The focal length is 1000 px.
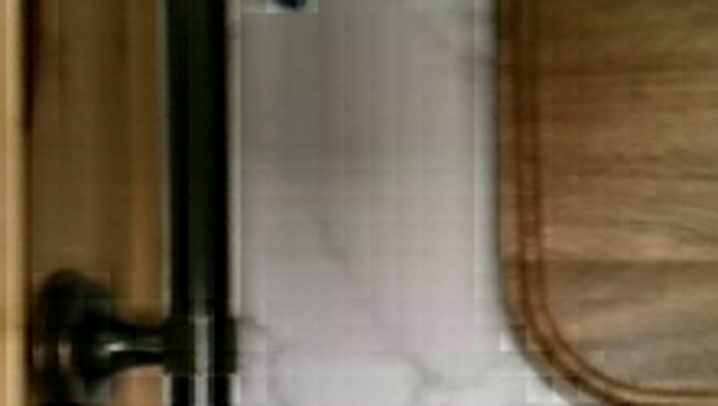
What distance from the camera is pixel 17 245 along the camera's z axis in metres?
0.293

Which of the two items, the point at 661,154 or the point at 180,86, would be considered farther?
the point at 661,154

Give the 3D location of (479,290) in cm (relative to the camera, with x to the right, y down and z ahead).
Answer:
(4.8, 3.5, 40.1)

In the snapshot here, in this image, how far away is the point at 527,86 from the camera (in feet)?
1.297

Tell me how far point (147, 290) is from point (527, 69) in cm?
17.7

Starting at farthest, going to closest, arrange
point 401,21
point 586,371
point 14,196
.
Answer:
point 401,21, point 586,371, point 14,196

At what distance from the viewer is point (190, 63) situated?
33.3 centimetres

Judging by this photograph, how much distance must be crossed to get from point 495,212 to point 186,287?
13.8 cm

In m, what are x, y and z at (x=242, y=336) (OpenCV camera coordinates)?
(-0.049, 0.056, 0.415)

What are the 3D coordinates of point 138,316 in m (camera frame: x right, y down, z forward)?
(-0.089, 0.046, 0.400)

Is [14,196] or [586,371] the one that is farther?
[586,371]

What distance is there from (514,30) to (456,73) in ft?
0.096

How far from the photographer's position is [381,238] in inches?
16.14

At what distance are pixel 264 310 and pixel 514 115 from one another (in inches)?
5.08

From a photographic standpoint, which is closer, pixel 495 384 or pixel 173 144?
pixel 173 144

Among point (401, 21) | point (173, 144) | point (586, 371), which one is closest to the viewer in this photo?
point (173, 144)

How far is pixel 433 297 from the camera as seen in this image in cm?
40.4

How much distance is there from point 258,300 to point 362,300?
4.4cm

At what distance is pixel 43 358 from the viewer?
307 millimetres

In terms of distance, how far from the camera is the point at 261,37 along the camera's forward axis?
42.8 cm

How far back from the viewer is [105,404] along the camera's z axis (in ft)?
1.160

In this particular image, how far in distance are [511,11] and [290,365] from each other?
168 millimetres

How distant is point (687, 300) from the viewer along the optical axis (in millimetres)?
375
